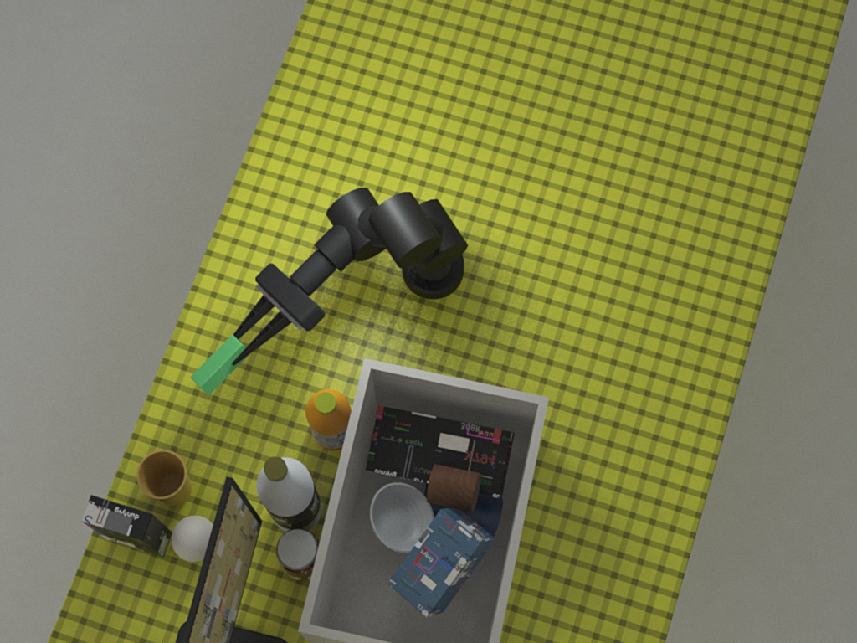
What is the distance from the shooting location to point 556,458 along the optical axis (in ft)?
7.36

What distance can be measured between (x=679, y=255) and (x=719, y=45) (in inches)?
14.72

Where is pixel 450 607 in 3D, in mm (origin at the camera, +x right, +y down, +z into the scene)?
(32, 417, 2175)

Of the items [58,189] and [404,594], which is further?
[58,189]

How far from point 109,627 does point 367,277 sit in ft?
2.14

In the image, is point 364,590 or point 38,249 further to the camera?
point 38,249

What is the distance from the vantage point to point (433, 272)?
2.25 meters

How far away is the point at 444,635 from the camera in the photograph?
2.16 metres

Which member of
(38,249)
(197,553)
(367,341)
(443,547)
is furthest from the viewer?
(38,249)

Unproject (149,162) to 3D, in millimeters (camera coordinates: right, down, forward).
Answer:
(-600, -341, 3206)

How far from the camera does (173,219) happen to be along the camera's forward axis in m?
3.17

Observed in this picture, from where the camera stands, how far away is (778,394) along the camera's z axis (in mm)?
3044

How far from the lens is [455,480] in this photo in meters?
2.04

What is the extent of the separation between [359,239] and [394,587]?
1.611 ft

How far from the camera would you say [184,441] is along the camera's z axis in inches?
88.76

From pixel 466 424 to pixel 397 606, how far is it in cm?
29.7

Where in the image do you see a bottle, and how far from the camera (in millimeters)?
[328, 418], 2113 millimeters

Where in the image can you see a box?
[438,444]

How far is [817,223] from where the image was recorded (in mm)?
3152
